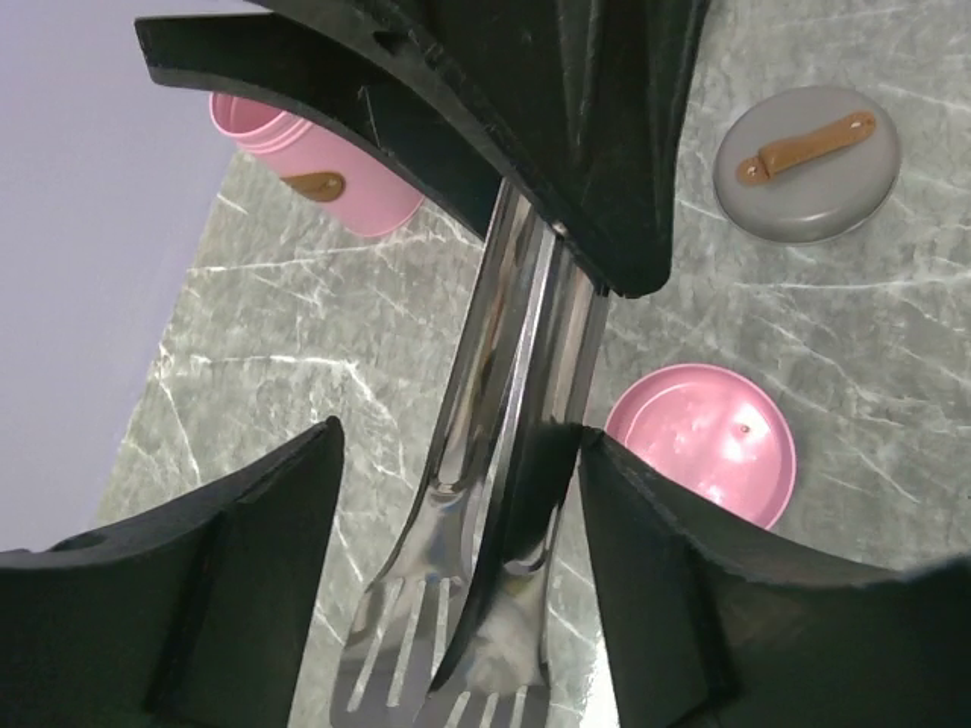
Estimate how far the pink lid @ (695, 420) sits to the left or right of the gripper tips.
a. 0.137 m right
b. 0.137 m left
a
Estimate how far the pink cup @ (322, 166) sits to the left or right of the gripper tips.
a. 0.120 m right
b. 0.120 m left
b
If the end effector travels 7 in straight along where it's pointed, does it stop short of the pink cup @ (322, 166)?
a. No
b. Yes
b
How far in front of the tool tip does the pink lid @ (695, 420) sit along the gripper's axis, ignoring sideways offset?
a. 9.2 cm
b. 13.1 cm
b
